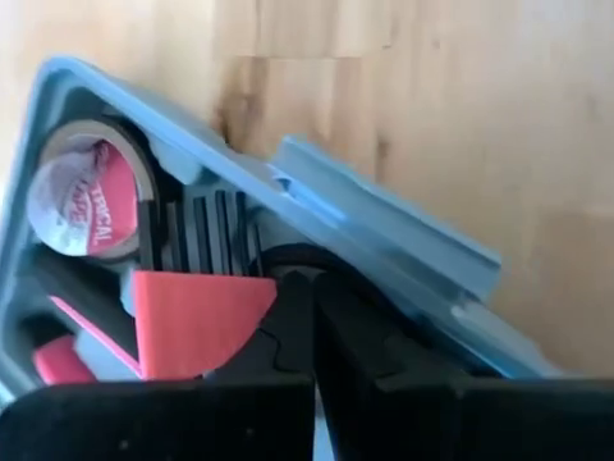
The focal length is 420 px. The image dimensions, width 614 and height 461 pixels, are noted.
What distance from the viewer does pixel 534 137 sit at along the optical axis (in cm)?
8.8

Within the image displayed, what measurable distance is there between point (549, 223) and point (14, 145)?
17.3 cm

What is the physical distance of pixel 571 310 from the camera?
9.1cm

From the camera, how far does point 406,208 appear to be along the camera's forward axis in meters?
0.09

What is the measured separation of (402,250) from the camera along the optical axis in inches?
3.41

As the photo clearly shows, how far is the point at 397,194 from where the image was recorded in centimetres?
10.0

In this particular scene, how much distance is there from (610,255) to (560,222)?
0.01 m

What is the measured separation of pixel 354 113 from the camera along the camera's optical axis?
100 mm

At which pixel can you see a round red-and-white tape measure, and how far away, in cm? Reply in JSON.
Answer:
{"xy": [82, 194], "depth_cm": 11.3}

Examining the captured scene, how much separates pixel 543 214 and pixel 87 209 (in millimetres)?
113

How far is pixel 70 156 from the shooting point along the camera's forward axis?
112 mm

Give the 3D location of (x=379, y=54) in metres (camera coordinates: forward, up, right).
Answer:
(0.096, 0.040, 0.016)

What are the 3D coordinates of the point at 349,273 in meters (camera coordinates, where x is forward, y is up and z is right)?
(0.096, -0.010, 0.010)

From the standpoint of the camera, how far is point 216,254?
0.11 meters

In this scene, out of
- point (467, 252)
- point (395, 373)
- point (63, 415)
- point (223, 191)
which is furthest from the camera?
point (223, 191)

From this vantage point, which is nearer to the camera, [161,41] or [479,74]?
[479,74]

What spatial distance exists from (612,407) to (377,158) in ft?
0.23

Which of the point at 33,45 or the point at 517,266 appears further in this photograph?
the point at 33,45
